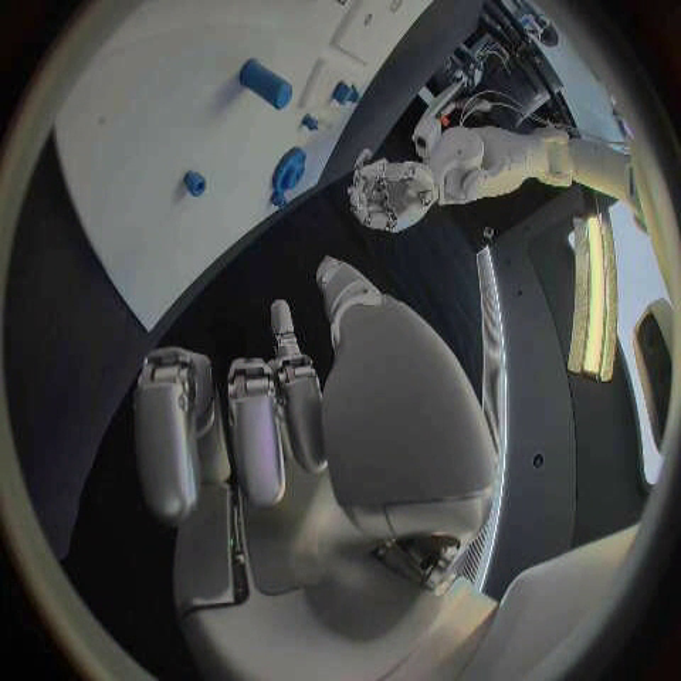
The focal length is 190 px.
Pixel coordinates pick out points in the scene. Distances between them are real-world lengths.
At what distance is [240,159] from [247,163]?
0.014m

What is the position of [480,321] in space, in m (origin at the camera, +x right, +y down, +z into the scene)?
(1.580, -0.161, 1.742)

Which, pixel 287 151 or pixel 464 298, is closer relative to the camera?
pixel 287 151

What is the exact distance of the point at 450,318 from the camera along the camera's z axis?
4.259 feet

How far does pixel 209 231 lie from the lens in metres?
0.179

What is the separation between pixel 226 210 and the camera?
182 mm

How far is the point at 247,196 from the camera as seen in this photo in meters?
0.200

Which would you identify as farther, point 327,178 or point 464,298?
point 464,298

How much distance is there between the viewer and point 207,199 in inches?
5.63

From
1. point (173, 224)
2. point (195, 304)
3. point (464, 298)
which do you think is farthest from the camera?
point (464, 298)

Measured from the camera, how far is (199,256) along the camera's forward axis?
18.9cm

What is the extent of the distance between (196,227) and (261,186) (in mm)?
102

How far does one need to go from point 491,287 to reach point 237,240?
2524 millimetres

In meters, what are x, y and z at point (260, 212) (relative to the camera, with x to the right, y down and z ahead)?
(-0.116, -0.158, 0.258)

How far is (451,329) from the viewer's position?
1287 millimetres

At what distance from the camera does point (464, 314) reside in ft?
4.855

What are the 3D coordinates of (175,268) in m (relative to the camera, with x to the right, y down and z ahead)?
(-0.172, -0.061, 0.158)

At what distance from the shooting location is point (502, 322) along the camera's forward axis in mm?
1570

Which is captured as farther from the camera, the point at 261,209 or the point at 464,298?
the point at 464,298

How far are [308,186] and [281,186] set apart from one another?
14.9 centimetres

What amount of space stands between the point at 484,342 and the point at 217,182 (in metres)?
2.281

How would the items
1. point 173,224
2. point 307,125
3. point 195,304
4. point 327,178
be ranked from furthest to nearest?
point 327,178, point 195,304, point 307,125, point 173,224

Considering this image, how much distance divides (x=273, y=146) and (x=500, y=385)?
2127mm
